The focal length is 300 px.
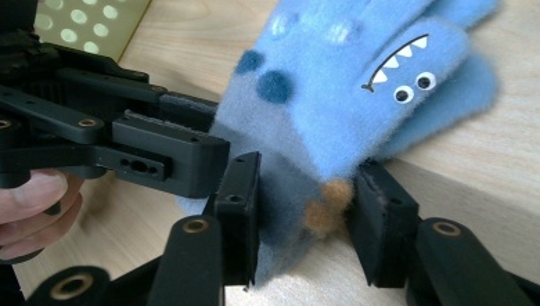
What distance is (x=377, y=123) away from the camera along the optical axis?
0.319 ft

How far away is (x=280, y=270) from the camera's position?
0.375 ft

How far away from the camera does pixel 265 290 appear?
0.118 meters

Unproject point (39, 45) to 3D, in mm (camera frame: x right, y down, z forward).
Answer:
(-116, -54, 151)

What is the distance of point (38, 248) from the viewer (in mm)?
157

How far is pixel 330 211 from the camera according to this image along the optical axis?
0.097 meters

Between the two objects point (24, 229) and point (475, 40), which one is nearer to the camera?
point (475, 40)

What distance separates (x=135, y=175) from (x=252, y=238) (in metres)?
0.060

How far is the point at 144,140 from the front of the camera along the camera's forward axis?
0.105 m

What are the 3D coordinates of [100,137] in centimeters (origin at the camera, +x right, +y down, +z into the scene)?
(-5.9, -0.5, 10.5)

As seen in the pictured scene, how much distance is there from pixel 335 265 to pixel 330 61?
7.3 cm

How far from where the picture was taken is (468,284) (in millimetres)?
50

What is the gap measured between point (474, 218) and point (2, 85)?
175mm

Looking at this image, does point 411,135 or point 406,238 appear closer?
point 406,238

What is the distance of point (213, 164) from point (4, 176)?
0.224 feet

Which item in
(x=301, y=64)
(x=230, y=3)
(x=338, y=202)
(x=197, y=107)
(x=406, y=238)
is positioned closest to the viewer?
(x=406, y=238)

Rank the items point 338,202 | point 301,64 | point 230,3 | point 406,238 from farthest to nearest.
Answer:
1. point 230,3
2. point 301,64
3. point 338,202
4. point 406,238

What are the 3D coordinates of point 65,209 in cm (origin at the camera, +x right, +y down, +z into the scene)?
(-10.5, 2.9, 15.4)

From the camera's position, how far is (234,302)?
12.3 centimetres

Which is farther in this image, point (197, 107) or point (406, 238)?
point (197, 107)

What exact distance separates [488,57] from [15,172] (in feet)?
0.523

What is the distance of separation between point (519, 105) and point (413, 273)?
64 mm

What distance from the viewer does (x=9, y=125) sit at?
95 millimetres
